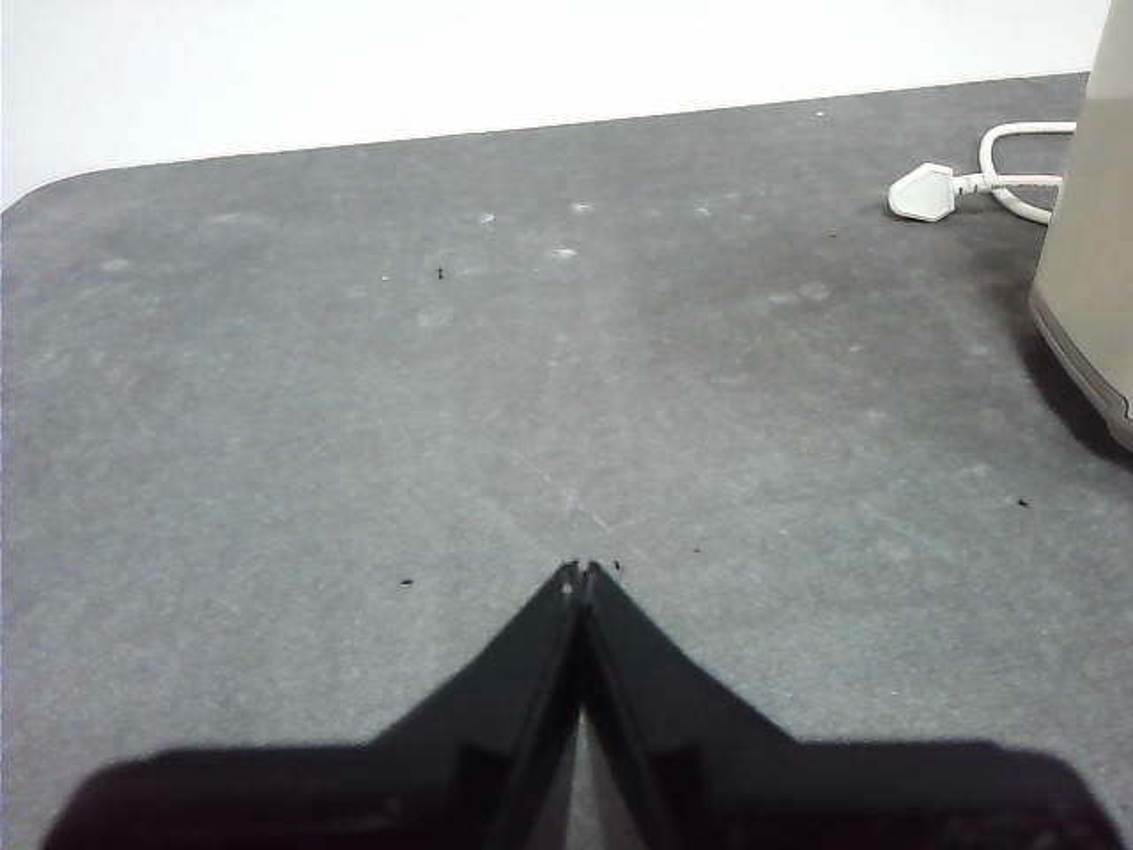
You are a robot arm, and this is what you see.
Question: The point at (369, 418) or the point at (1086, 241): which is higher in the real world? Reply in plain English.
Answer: The point at (1086, 241) is higher.

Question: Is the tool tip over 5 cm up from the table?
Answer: yes

